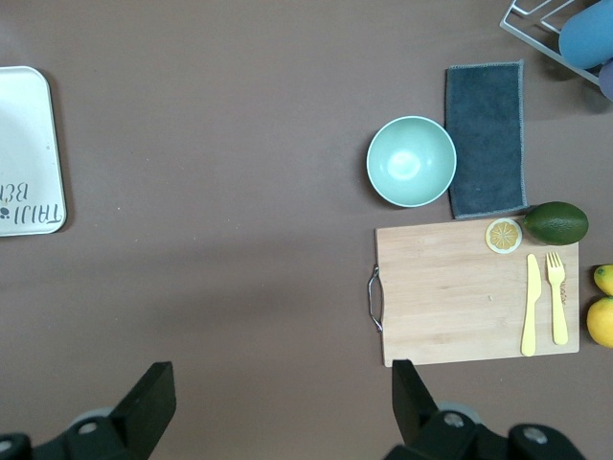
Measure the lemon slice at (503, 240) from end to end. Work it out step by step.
Actual size ≈ 5.8 cm
Edge pixels: (503, 218), (503, 253)
Size in the image = 253 − 218 = 35 px
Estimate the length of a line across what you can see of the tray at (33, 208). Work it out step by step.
Actual size ≈ 26.7 cm
Edge pixels: (33, 68), (33, 234)
Size in the image = 234 − 68 = 166 px
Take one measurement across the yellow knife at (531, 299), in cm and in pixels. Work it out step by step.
Actual size ≈ 16.8 cm
Edge pixels: (528, 356), (535, 256)
Size in the image = √((535 − 528)² + (356 − 256)²) = 100 px
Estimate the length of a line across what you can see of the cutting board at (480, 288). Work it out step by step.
Actual size ≈ 32.4 cm
Edge pixels: (382, 296), (577, 282)
Size in the image = √((577 − 382)² + (296 − 282)²) = 196 px
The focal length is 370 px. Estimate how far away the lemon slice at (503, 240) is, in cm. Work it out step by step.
Distance from the camera = focal length × actual size / size in the image = 370 × 5.8 / 35 = 61.3 cm
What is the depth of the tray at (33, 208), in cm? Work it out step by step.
Distance from the camera = focal length × actual size / size in the image = 370 × 26.7 / 166 = 59.5 cm
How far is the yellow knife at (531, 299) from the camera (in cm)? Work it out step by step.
Distance from the camera = focal length × actual size / size in the image = 370 × 16.8 / 100 = 62.2 cm
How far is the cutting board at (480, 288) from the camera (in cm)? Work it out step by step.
Distance from the camera = focal length × actual size / size in the image = 370 × 32.4 / 196 = 61.2 cm
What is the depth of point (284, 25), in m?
0.578
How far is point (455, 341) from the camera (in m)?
0.617
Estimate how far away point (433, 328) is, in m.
0.616
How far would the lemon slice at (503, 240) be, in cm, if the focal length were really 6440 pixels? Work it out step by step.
Distance from the camera = focal length × actual size / size in the image = 6440 × 5.8 / 35 = 1067.2 cm
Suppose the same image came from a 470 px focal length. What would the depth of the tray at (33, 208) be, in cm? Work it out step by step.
Distance from the camera = focal length × actual size / size in the image = 470 × 26.7 / 166 = 75.6 cm
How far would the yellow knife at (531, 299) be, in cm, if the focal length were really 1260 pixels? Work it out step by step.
Distance from the camera = focal length × actual size / size in the image = 1260 × 16.8 / 100 = 211.7 cm
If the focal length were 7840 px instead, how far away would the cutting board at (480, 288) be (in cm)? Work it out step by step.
Distance from the camera = focal length × actual size / size in the image = 7840 × 32.4 / 196 = 1296.0 cm
